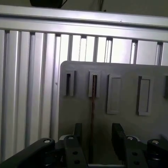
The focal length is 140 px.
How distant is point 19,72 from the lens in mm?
219

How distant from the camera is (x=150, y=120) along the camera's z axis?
211mm

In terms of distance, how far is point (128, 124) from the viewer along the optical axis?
212 millimetres

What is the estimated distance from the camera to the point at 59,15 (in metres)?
0.21

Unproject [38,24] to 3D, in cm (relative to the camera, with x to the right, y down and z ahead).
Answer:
(-7.0, -9.1, 21.3)

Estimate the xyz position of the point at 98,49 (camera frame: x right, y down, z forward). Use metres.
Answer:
(0.022, -0.054, 0.214)

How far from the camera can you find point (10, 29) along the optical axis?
21.7 centimetres

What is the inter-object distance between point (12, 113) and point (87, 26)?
18.3 centimetres

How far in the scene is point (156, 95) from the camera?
0.683 ft

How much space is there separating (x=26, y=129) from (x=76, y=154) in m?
0.17

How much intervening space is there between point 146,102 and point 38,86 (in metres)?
0.17

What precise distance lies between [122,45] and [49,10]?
12.4cm

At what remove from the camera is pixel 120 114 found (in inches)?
8.31

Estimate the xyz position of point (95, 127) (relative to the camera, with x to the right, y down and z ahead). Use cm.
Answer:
(1.8, 6.7, 21.3)

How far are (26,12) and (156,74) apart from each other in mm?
219

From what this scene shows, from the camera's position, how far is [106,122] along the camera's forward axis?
212 millimetres

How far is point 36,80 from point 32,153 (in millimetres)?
147

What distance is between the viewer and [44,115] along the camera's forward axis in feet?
0.73
